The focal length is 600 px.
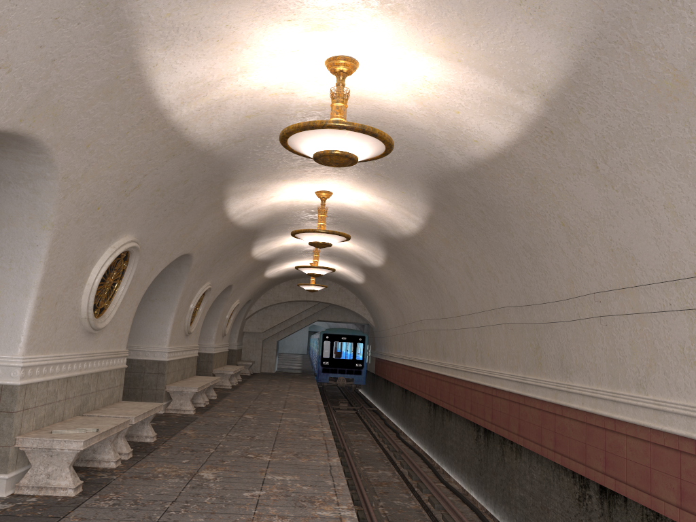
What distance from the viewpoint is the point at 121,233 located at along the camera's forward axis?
22.7ft

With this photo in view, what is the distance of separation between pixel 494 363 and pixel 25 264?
22.3ft

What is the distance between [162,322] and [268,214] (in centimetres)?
289

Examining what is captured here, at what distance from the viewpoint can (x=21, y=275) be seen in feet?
18.1

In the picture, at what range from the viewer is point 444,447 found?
42.0ft

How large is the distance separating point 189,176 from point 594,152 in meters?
4.58

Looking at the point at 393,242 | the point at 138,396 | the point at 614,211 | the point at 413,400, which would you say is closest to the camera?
the point at 614,211

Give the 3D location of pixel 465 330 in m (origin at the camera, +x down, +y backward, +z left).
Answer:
(1.27, -11.02, -2.16)

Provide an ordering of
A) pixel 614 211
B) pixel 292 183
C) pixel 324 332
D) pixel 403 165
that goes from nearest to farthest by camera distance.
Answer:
1. pixel 614 211
2. pixel 403 165
3. pixel 292 183
4. pixel 324 332

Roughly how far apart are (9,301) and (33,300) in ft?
0.69

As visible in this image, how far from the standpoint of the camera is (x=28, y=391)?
567cm

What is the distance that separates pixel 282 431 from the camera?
997cm

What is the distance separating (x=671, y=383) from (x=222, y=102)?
470cm

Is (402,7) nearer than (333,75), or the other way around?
(402,7)

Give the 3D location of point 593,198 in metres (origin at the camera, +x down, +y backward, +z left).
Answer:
(-0.55, -5.30, -2.16)

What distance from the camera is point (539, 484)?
25.4 ft

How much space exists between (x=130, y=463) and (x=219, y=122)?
402cm

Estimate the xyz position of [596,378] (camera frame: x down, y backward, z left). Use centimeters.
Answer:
(120, -619, -255)

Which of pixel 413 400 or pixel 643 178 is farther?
pixel 413 400

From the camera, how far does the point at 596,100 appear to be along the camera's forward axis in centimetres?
438

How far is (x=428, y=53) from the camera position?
498 centimetres

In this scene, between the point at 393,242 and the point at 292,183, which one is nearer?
the point at 292,183

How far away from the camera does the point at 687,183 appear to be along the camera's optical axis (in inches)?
164
